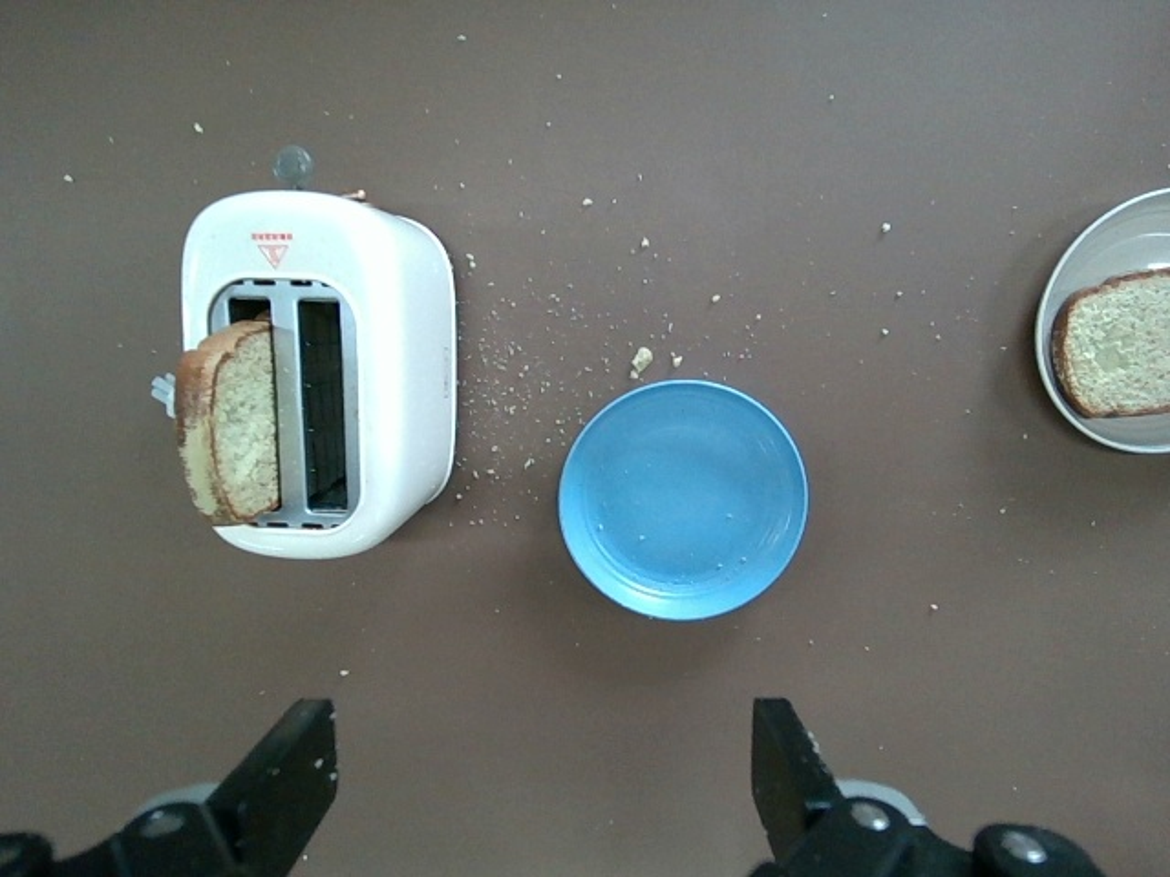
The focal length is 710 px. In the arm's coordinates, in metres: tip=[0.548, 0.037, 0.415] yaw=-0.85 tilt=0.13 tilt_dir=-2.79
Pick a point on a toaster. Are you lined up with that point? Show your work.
Toaster: at (351, 282)
Where the gripper would land: (602, 419)
Offset right in the image ≈ -0.137 m
Offset up in the image ≈ 0.105 m
Image right, in the arm's axes = (cos(yaw), sin(yaw)) = (cos(-0.85), sin(-0.85)) = (0.660, -0.751)
Image up, in the arm's axes = (-sin(yaw), cos(yaw)) = (0.751, 0.660)
Move = offset right × image right + offset up × image up = -0.137 × (0.660, -0.751) + 0.105 × (0.751, 0.660) = (-0.012, 0.172) m
Goal = tip + move = (0.548, 0.037) + (-0.012, 0.172) = (0.536, 0.209) m
Distance to move = √((-0.012)² + 0.172²) = 0.172 m
Lined up (within 0.02 m)? 0.172 ≥ 0.02, so no
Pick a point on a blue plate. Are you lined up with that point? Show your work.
Blue plate: at (684, 485)
Where the gripper would land: (602, 419)
Offset right in the image ≈ 0.066 m
Offset up in the image ≈ -0.058 m
Image right, in the arm's axes = (cos(yaw), sin(yaw)) = (cos(-0.85), sin(-0.85)) = (0.660, -0.751)
Image up, in the arm's axes = (-sin(yaw), cos(yaw)) = (0.751, 0.660)
Move = offset right × image right + offset up × image up = 0.066 × (0.660, -0.751) + (-0.058) × (0.751, 0.660) = (0.000, -0.088) m
Goal = tip + move = (0.548, 0.037) + (0.000, -0.088) = (0.548, -0.051) m
Distance to move = √(0.000² + (-0.088)²) = 0.088 m
Lined up (within 0.02 m)? 0.088 ≥ 0.02, so no
